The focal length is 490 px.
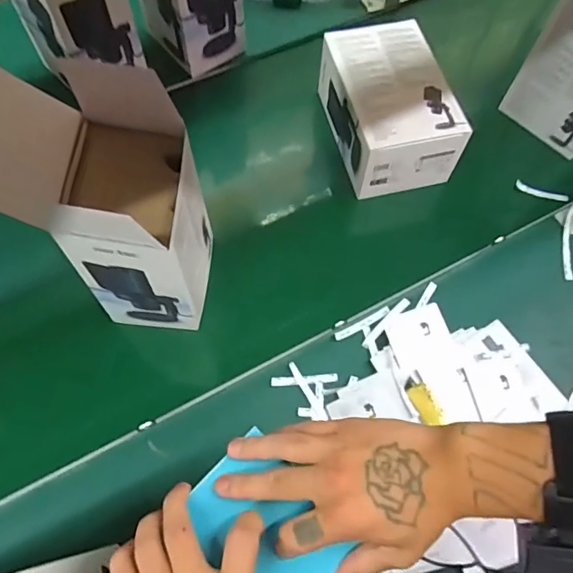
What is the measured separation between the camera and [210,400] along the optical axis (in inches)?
24.32

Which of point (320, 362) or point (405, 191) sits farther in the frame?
point (405, 191)

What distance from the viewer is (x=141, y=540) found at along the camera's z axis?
0.335 metres

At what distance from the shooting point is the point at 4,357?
0.647m

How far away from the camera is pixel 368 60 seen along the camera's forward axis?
0.720 m

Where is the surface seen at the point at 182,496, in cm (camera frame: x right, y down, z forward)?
(-7.5, 15.2, 35.4)

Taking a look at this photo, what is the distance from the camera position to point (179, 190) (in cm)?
49.1

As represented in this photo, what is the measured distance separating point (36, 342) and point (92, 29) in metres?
0.449

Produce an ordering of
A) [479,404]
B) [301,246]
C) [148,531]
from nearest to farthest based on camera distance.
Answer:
1. [148,531]
2. [479,404]
3. [301,246]

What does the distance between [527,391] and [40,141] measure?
0.622m

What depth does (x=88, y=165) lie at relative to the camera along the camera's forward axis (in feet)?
1.667

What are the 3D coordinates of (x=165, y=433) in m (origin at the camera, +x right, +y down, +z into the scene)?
(-0.150, 0.182, 0.605)

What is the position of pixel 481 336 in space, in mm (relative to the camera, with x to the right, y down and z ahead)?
(263, 68, 660)

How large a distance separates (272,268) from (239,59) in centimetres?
37.8

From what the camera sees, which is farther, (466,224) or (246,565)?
(466,224)

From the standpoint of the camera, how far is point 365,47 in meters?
0.724

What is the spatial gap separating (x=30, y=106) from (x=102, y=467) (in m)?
0.411

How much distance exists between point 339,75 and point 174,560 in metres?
0.645

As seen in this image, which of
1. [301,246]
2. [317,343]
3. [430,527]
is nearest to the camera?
[430,527]

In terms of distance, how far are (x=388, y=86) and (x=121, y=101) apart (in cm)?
38.3

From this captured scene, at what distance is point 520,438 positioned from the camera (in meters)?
0.292

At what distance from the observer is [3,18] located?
808mm
